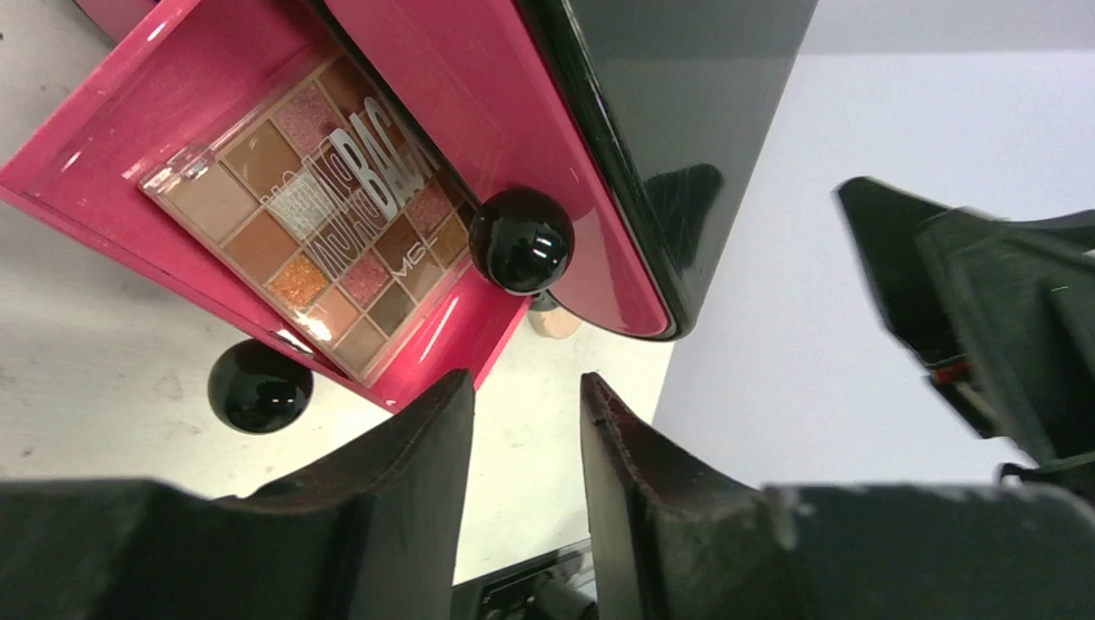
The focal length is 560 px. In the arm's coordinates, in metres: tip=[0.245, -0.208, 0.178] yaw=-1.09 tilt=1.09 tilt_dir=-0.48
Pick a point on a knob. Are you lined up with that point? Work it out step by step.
Knob: at (522, 240)
Going straight down, the gripper lands at: (309, 313)
Gap right in the image ≈ 0.014 m
Gap up in the image ≈ 0.034 m
Image right, in the arm's axes = (cos(yaw), sin(yaw)) = (cos(-1.09), sin(-1.09)) = (0.462, -0.887)
Image up, in the arm's axes = (-sin(yaw), cos(yaw)) = (0.887, 0.462)
Move = gap right × image right + gap up × image up = 0.014 × (0.462, -0.887) + 0.034 × (0.887, 0.462) = (0.037, 0.003) m
New position = tip + move = (0.245, -0.208) + (0.037, 0.003) = (0.282, -0.205) m
Distance to move = √(0.037² + 0.003²) = 0.037 m
Lined up (within 0.02 m)? 0.037 ≥ 0.02, so no
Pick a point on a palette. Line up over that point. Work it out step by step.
Palette: at (304, 226)
Going straight down, the gripper lands at: (309, 313)
Gap right in the image ≈ 0.001 m
Gap up in the image ≈ 0.031 m
Image right, in the arm's axes = (cos(yaw), sin(yaw)) = (cos(-1.09), sin(-1.09)) = (0.462, -0.887)
Image up, in the arm's axes = (-sin(yaw), cos(yaw)) = (0.887, 0.462)
Move = gap right × image right + gap up × image up = 0.001 × (0.462, -0.887) + 0.031 × (0.887, 0.462) = (0.028, 0.013) m
New position = tip + move = (0.245, -0.208) + (0.028, 0.013) = (0.273, -0.195) m
Distance to move = √(0.028² + 0.013²) = 0.031 m
Lined up already (within 0.02 m)? 0.031 ≥ 0.02, so no
